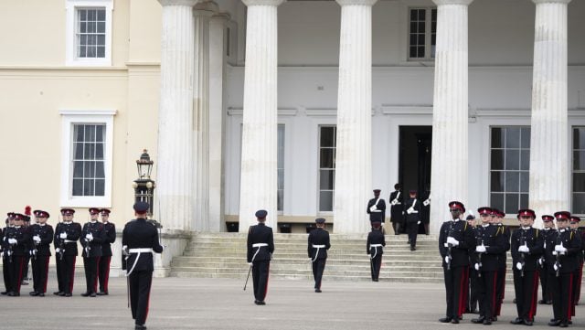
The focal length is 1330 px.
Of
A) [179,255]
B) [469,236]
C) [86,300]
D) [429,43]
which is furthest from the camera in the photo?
[429,43]

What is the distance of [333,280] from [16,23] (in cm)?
1630

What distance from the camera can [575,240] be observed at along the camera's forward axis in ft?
75.2

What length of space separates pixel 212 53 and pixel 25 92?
6.78 meters

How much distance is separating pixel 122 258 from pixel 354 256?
642 centimetres

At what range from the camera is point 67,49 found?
45.3m

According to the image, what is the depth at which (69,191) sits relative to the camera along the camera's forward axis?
45.3 meters

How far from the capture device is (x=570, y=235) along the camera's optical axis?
22.9 meters

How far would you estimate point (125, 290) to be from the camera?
30.9 metres

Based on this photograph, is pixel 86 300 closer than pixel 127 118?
Yes

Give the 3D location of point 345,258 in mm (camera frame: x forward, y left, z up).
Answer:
(37031, -1466, -2600)

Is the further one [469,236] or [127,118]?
[127,118]

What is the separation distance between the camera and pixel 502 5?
44750 mm

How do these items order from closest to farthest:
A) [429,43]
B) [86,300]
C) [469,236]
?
[469,236], [86,300], [429,43]

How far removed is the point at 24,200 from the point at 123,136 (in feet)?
13.5

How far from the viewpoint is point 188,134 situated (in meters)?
39.3

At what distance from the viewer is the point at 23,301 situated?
26781mm

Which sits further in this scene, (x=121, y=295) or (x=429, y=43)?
(x=429, y=43)

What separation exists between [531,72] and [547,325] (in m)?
22.9

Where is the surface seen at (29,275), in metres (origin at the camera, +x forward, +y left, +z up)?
(39.53, 7.82, -3.29)

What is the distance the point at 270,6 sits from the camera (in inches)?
1518

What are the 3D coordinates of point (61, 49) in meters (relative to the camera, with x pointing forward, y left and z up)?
(45.41, 7.89, 3.94)

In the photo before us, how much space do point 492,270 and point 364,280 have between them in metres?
13.6
